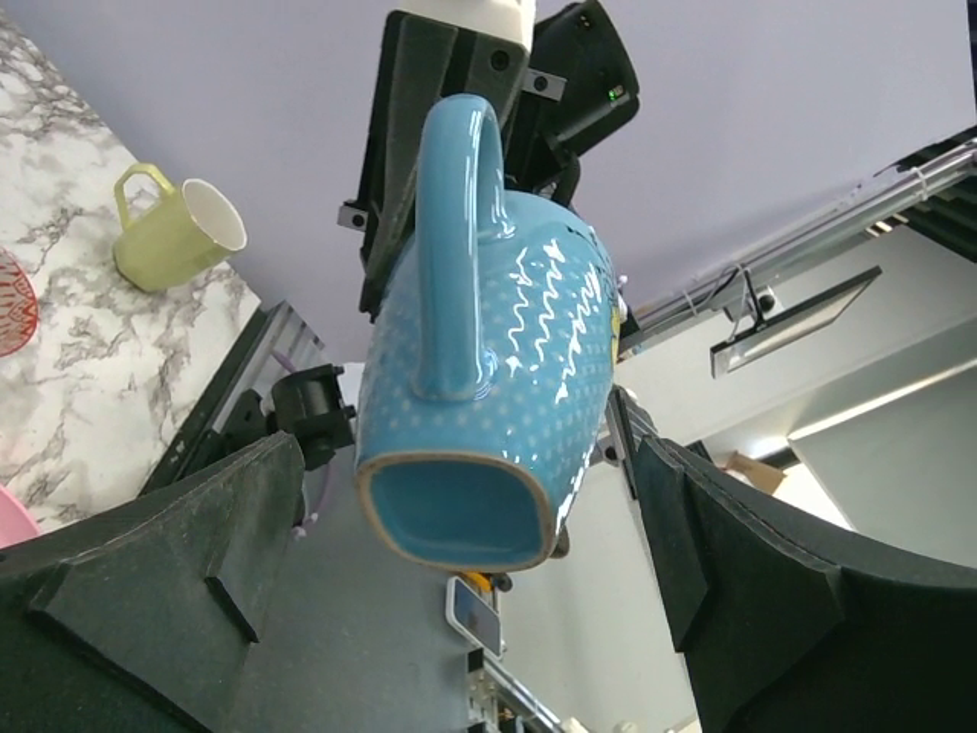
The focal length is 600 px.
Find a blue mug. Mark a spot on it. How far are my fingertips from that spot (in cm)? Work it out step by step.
Where the fingertips would meet: pixel (466, 450), depth: about 14.9 cm
Blue mug: pixel (490, 370), depth: about 14.3 cm
Ahead = object depth - fingertip depth = 14.3 - 14.9 = -0.6 cm
Right of the fingertips: about 0.6 cm
Down from the fingertips: about -2.0 cm
Distance = sqrt(ahead^2 + right^2 + down^2) = sqrt((-0.6)^2 + 0.6^2 + (-2.0)^2) = 2.2 cm
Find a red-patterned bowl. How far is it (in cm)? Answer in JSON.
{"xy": [19, 301], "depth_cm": 43.5}
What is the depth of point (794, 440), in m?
2.996
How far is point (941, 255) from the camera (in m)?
3.031
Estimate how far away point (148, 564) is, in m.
0.085
